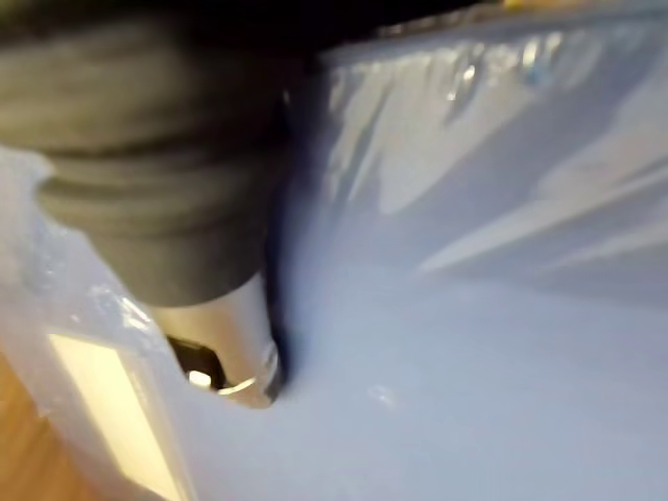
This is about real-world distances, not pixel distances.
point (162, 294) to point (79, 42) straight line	2.6 inches.
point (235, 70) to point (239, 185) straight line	1.0 inches.
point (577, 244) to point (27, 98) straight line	7.7 inches.
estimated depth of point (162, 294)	3.7 inches.
